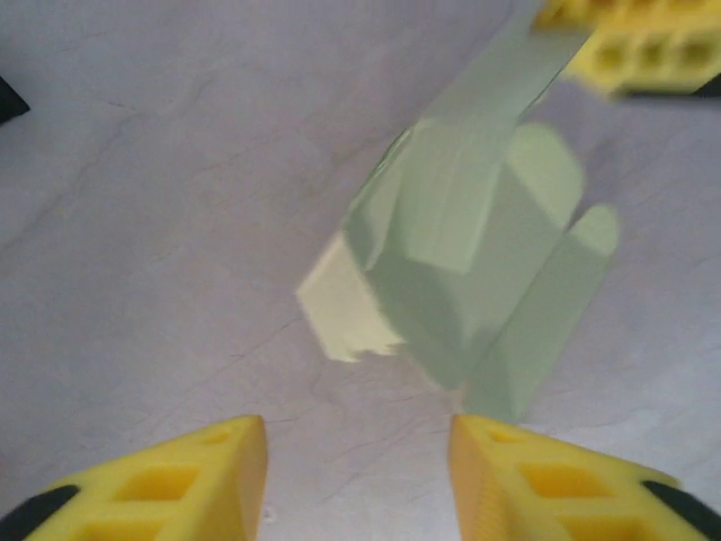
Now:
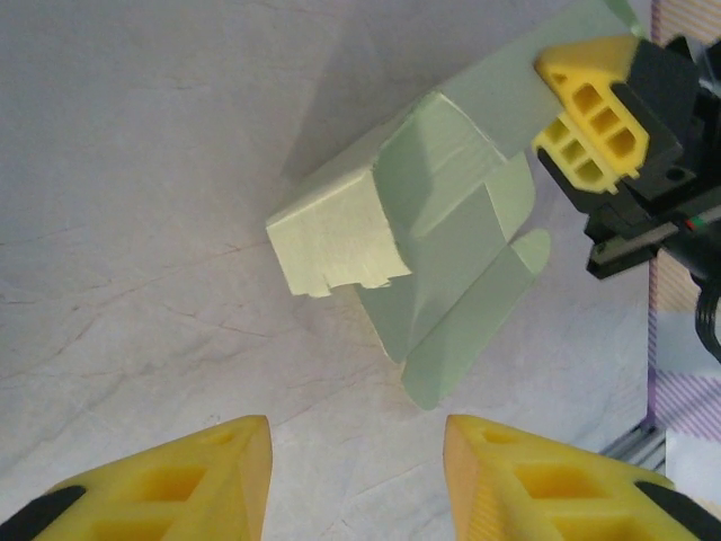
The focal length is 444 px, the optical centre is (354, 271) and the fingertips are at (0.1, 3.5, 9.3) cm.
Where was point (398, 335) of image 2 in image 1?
[443, 368]
